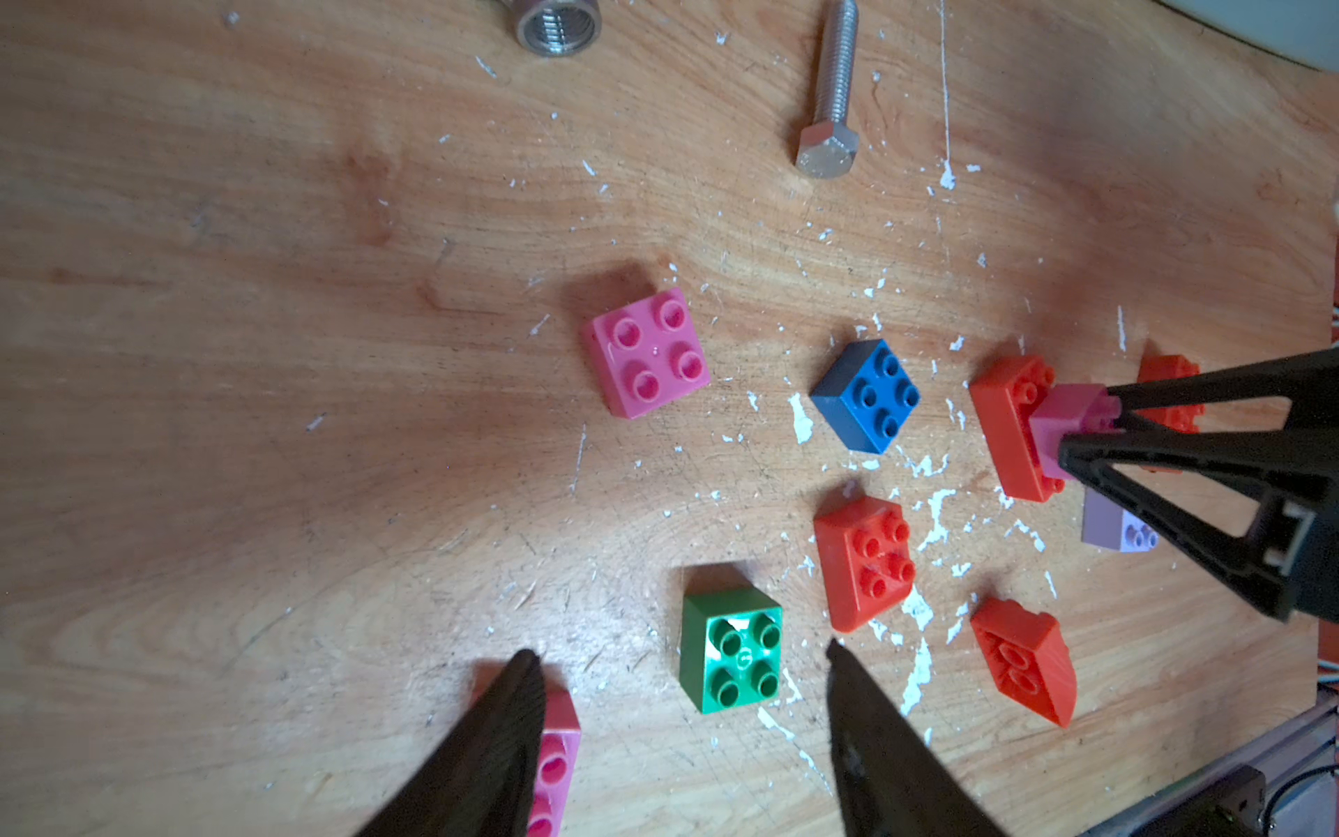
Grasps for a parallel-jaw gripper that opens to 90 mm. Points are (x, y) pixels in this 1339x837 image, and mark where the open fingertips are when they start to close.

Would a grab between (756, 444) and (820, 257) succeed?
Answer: No

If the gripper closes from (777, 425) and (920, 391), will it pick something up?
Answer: Yes

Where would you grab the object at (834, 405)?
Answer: [[802, 467], [900, 326]]

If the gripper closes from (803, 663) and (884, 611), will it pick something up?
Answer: No

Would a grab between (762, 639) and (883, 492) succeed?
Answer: No

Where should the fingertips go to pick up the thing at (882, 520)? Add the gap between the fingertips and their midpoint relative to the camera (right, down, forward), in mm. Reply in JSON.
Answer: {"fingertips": [[816, 496], [895, 615]], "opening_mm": 71, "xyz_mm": [78, 62, 202]}

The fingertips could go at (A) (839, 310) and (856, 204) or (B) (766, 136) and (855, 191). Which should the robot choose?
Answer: B

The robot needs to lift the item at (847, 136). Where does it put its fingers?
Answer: [[793, 220], [833, 101]]

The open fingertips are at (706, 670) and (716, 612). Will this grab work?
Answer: No

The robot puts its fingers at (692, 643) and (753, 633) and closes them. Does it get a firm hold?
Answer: No

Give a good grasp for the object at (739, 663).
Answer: [[656, 653], [783, 624]]

